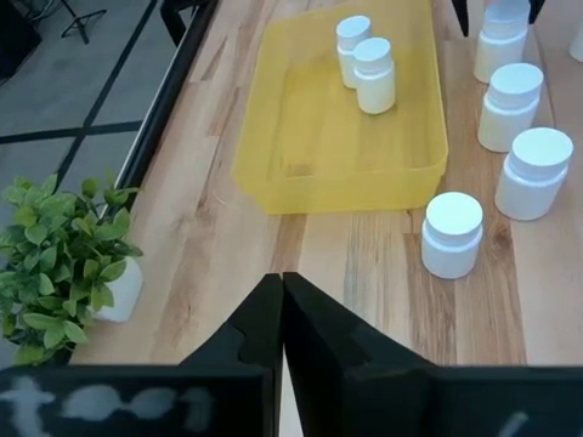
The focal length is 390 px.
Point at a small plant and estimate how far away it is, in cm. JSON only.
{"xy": [64, 249], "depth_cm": 32.1}
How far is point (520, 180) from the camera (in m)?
0.289
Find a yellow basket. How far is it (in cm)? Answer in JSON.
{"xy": [332, 158], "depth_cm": 42.4}
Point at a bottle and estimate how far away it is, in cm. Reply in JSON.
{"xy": [533, 174], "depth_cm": 27.7}
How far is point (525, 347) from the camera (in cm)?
27.7
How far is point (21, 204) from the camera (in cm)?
31.5
